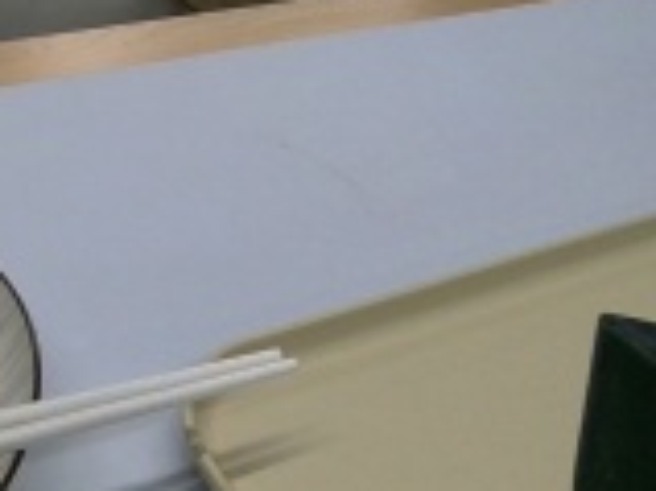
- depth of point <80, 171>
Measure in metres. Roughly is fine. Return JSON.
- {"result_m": 0.36}
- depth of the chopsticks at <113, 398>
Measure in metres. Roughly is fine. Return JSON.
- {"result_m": 0.22}
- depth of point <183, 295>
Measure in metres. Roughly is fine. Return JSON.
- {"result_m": 0.31}
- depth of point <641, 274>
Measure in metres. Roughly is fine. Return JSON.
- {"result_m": 0.36}
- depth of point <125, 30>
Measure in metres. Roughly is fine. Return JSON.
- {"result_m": 0.51}
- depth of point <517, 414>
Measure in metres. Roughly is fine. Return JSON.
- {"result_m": 0.29}
